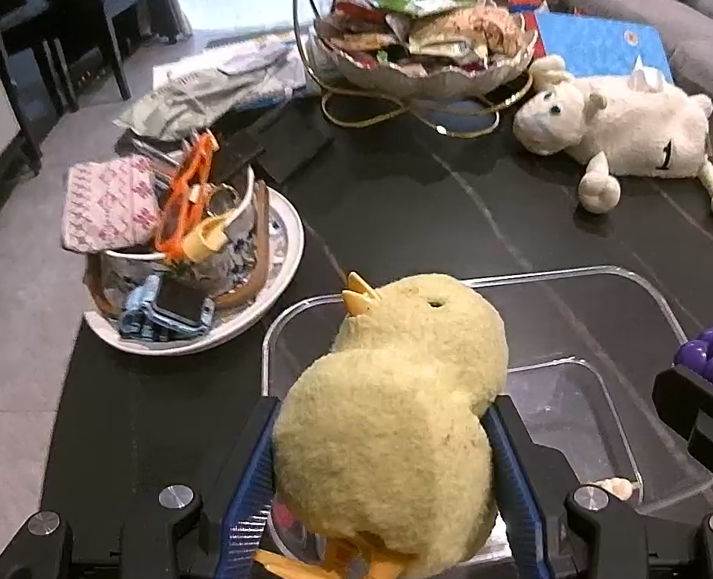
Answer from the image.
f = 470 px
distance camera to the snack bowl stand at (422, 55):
46 cm
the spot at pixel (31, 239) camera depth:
113 cm
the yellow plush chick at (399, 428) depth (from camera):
9 cm
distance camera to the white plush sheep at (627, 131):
44 cm
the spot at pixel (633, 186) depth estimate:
47 cm
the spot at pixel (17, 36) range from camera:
135 cm
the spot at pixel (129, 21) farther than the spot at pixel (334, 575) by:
199 cm
